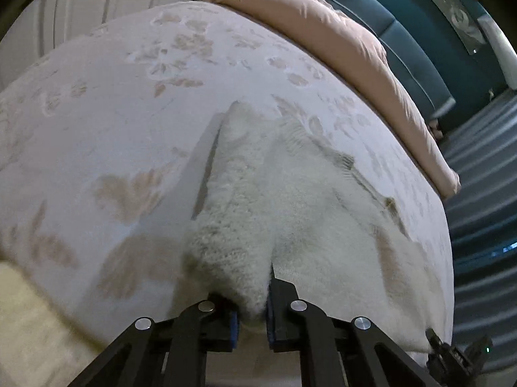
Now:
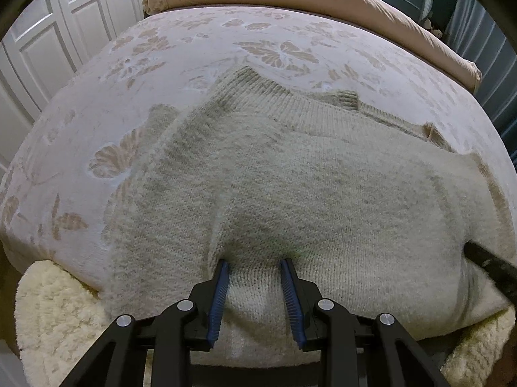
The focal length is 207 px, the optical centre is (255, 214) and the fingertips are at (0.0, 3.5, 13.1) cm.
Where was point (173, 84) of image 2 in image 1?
[202, 124]
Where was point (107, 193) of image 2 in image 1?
[108, 243]
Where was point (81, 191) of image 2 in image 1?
[74, 219]
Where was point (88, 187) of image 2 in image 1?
[85, 217]
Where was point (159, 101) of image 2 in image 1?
[185, 141]
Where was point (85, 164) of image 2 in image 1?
[85, 181]
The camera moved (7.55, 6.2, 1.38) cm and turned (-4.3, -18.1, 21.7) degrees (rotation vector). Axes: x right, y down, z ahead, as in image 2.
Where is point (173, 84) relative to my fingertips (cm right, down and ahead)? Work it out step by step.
In image 1: (202, 124)
Lens distortion: too large to triangulate
Estimated depth ≈ 21.0 cm
Right of the camera ≈ -10.4 cm
Down from the camera ≈ -16.6 cm
Offset = (right, down, depth) − fingertips = (-10.4, -16.6, 21.0) − (0.0, 3.5, 13.1) = (-10.4, -20.1, 7.9) cm
Between the fingers? no
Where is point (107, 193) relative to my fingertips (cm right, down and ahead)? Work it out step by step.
In image 1: (108, 243)
Lens distortion: too large to triangulate
Estimated depth ≈ 14.8 cm
Right of the camera ≈ -13.0 cm
Down from the camera ≈ -1.9 cm
Offset = (right, down, depth) − fingertips = (-13.0, -1.9, 14.8) − (0.0, 3.5, 13.1) = (-13.0, -5.4, 1.7) cm
Between the fingers? no
